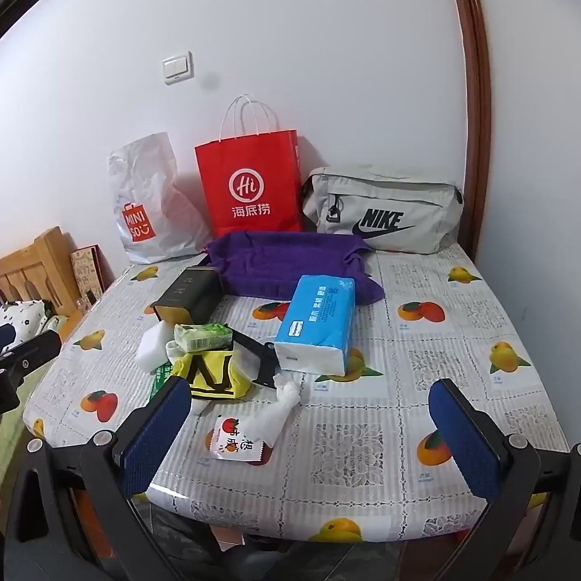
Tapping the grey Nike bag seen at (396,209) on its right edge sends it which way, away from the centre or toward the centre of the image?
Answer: toward the centre
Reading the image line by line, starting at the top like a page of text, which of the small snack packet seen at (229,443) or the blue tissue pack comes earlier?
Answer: the blue tissue pack
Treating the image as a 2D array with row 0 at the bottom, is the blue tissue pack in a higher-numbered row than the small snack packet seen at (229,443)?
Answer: yes
